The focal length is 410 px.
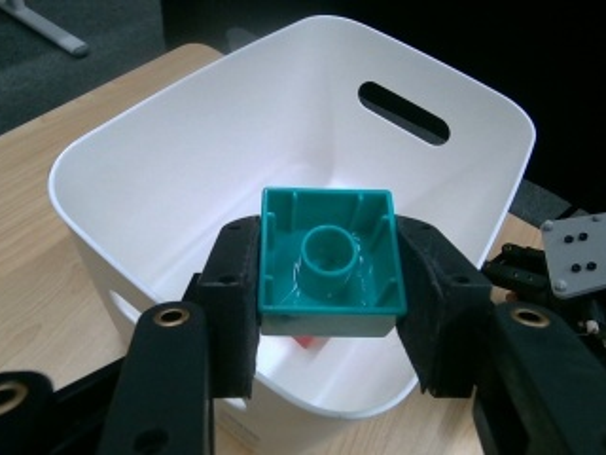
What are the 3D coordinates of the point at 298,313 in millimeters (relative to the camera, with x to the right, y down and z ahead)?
(-1, 18, 88)

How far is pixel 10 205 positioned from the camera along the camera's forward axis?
1.057ft

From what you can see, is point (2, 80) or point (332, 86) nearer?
point (332, 86)

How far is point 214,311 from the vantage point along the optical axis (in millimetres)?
75

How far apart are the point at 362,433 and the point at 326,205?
0.223 m

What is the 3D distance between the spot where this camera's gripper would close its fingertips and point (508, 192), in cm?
15.9

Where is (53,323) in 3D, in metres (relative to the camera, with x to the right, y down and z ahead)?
(-0.173, 0.066, 0.276)

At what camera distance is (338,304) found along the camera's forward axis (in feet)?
0.317

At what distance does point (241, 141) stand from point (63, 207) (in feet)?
0.538

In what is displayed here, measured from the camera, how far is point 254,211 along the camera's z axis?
14.19 inches

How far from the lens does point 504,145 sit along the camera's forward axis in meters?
0.291

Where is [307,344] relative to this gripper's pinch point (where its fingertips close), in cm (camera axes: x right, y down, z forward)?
(-0.1, 7.7, 18.6)

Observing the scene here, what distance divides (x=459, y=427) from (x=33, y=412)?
305 millimetres

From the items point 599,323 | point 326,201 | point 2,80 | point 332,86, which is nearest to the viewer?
point 326,201

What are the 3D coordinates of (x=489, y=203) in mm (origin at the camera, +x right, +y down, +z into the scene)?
(117, -15, 263)

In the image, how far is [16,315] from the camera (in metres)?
0.273

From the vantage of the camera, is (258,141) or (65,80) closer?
(258,141)

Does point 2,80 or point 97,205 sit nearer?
point 97,205

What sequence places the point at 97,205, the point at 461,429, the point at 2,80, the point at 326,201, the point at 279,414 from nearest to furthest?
the point at 326,201 → the point at 279,414 → the point at 97,205 → the point at 461,429 → the point at 2,80

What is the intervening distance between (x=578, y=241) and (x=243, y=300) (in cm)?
23.7

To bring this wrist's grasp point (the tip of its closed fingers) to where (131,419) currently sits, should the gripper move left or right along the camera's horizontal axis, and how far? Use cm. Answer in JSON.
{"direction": "left", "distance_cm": 2.6}

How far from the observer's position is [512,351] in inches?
2.48

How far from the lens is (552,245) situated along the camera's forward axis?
248 mm

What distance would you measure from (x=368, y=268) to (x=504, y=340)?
0.139 feet

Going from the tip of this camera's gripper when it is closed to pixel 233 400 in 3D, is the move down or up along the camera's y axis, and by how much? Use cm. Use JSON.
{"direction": "down", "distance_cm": 7.1}

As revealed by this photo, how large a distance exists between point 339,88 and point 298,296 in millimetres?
284

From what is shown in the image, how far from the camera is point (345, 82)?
0.340 meters
